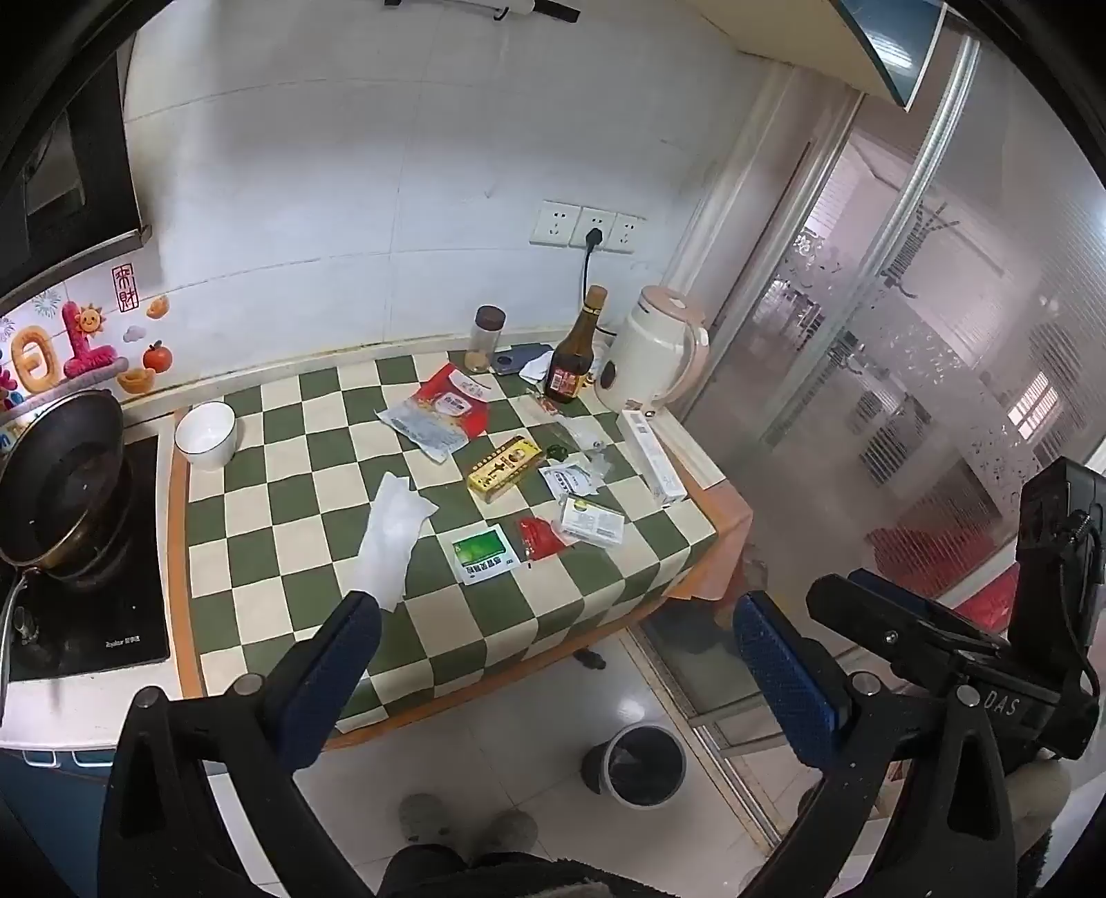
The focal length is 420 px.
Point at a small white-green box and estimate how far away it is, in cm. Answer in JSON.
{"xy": [592, 522], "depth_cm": 63.9}
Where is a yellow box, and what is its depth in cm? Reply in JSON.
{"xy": [505, 468], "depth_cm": 67.1}
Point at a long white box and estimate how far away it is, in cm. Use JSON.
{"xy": [654, 456], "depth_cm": 75.9}
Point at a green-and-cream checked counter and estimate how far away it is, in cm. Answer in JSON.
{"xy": [291, 574], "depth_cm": 46.5}
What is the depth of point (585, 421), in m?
0.825
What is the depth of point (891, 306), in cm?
54.1
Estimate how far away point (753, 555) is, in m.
0.947
